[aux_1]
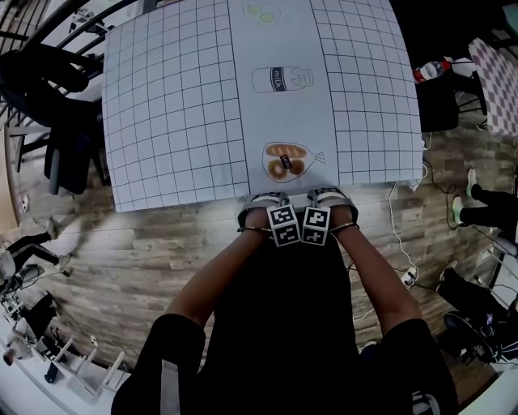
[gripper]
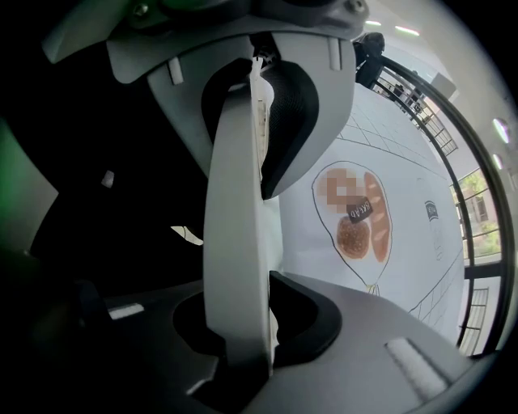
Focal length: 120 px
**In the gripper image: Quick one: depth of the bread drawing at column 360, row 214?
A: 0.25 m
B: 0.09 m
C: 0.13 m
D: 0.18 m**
C

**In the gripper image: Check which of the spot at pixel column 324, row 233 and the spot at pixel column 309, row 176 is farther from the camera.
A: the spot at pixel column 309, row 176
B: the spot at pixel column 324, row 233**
A

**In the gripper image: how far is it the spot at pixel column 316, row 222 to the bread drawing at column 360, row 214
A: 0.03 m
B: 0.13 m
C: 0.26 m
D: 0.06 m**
D

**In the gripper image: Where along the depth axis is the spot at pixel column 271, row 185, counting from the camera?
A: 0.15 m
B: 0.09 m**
B

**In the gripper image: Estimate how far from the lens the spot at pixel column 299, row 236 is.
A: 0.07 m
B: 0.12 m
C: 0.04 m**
B

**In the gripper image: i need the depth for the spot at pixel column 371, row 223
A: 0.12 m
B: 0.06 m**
A

